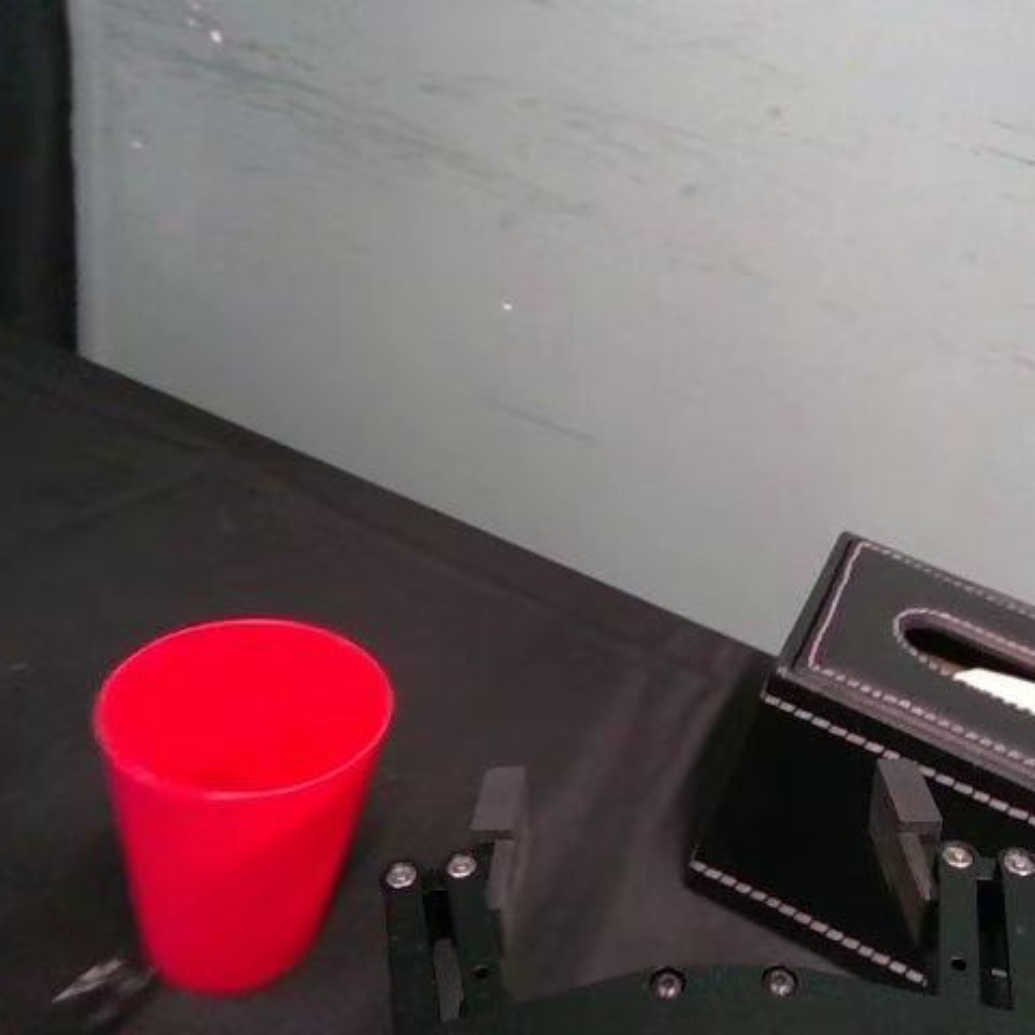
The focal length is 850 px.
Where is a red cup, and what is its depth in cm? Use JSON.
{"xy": [242, 732], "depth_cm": 24.2}
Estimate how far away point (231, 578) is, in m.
0.37
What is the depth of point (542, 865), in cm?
28.4
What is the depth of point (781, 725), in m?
0.25
